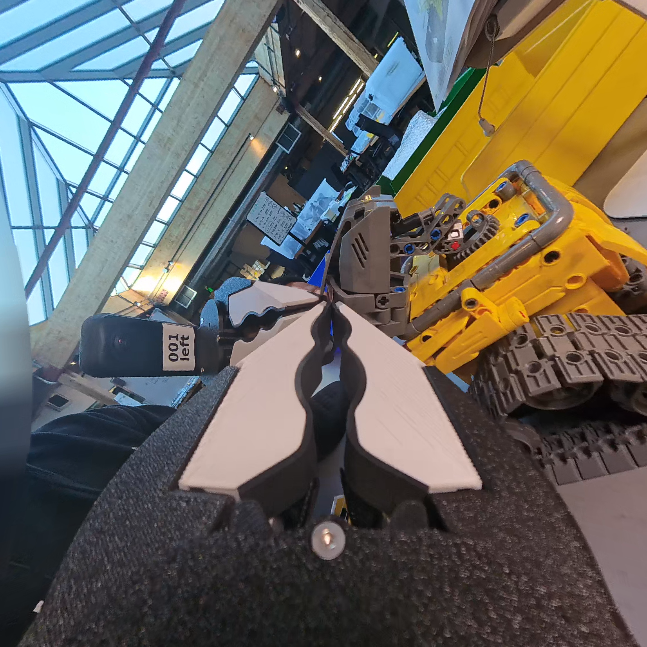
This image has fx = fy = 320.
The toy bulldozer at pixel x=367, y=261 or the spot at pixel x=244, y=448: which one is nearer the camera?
spot at pixel x=244, y=448
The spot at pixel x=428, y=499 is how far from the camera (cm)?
6.0
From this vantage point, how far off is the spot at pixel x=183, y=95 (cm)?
475.9
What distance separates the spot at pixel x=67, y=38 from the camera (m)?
4.721
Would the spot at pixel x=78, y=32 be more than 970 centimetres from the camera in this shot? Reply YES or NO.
NO
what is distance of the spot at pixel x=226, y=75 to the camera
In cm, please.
468.8
